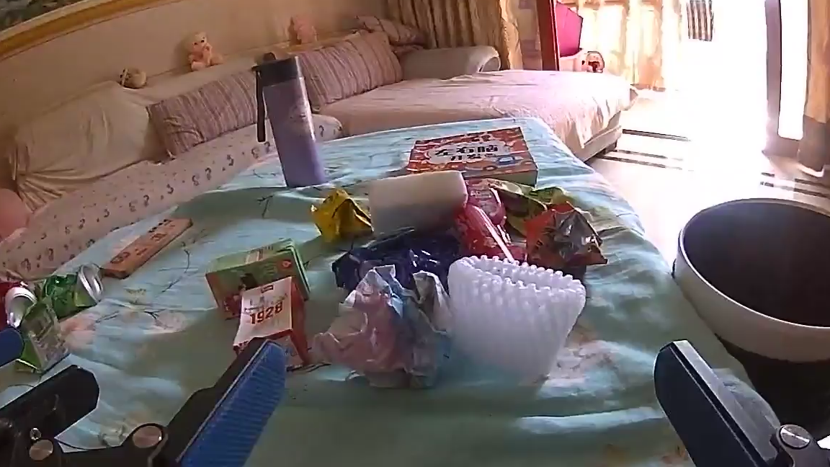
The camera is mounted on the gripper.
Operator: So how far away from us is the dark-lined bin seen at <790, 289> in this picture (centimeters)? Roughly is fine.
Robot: Maybe 35 cm.
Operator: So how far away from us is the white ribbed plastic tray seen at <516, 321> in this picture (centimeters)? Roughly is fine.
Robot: Maybe 24 cm.
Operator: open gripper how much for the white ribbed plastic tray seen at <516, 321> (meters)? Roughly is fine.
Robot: Close to 0.07 m.
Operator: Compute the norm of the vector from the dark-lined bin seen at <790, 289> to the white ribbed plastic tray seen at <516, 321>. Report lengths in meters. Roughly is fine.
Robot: ~0.32 m
